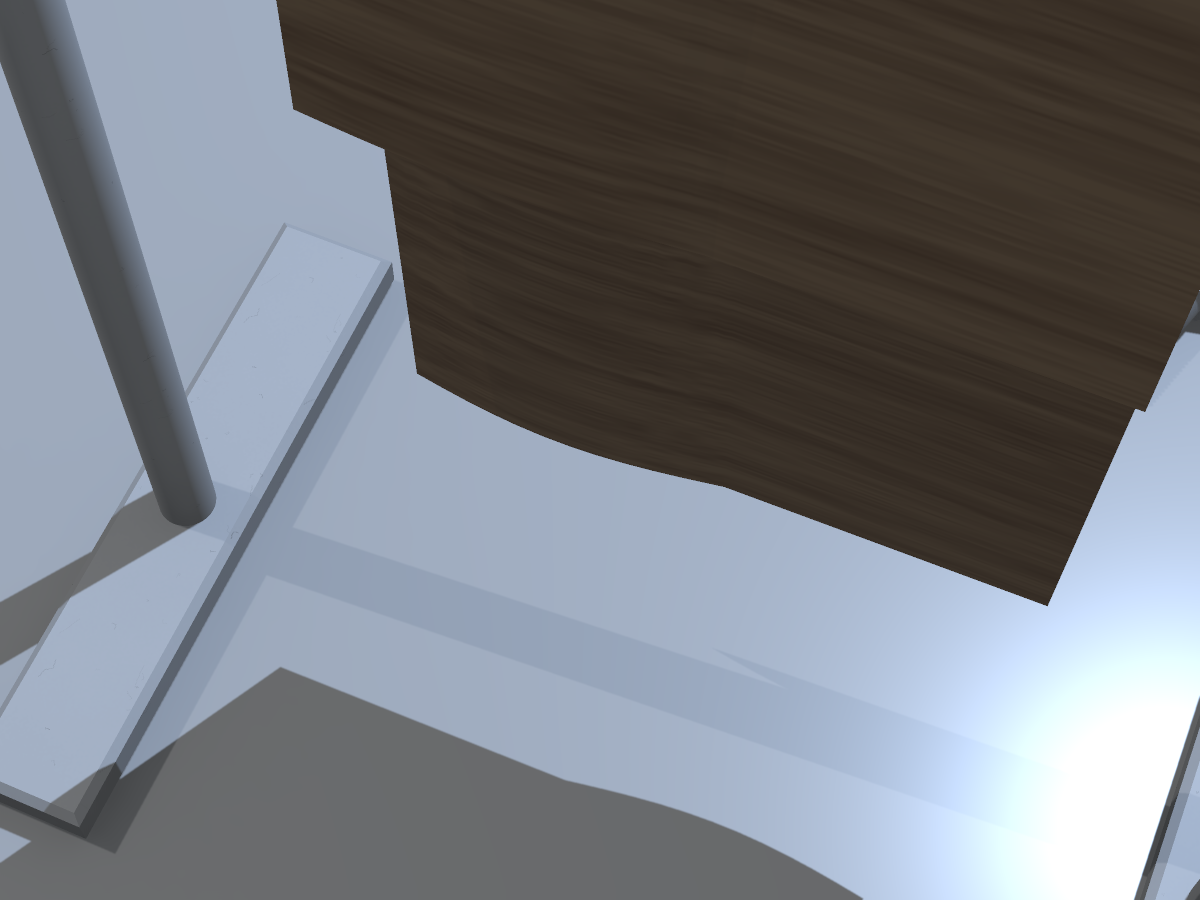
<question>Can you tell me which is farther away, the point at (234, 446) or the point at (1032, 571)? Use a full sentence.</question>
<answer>Of the point at (234, 446) and the point at (1032, 571), the one farther from the camera is the point at (234, 446).</answer>
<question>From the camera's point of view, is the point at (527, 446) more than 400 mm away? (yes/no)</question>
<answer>yes</answer>
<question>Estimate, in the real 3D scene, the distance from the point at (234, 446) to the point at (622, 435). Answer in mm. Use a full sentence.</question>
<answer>distance from the point at (234, 446) to the point at (622, 435) is roughly 134 mm</answer>
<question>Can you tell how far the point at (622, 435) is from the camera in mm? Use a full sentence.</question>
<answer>From where the picture was taken, the point at (622, 435) is about 452 mm away.</answer>
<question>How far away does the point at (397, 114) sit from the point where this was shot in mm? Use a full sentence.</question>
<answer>From the lens, the point at (397, 114) is about 339 mm away.</answer>
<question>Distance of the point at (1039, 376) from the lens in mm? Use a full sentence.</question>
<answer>The range from the camera to the point at (1039, 376) is 378 mm.</answer>
